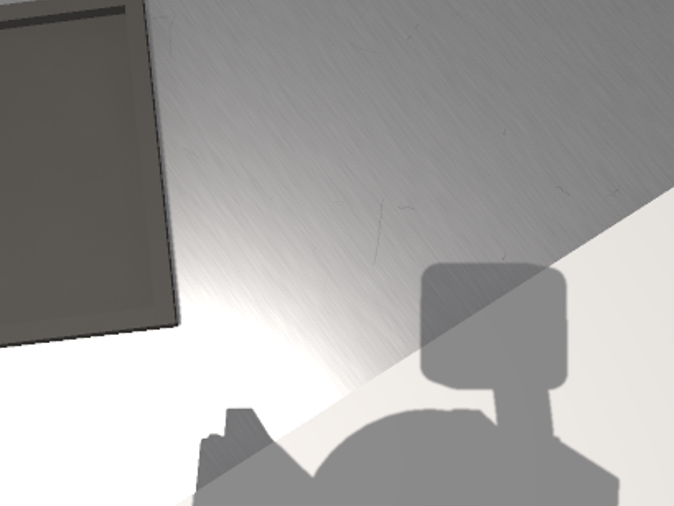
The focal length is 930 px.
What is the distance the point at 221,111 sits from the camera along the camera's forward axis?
373mm

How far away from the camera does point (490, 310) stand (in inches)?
14.27

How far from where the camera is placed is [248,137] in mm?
371

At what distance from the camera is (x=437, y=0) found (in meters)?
0.390

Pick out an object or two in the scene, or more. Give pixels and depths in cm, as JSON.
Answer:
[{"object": "tray", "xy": [37, 173], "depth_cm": 35.9}]

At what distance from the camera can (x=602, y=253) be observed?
371 millimetres

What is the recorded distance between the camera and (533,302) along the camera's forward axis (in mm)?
364
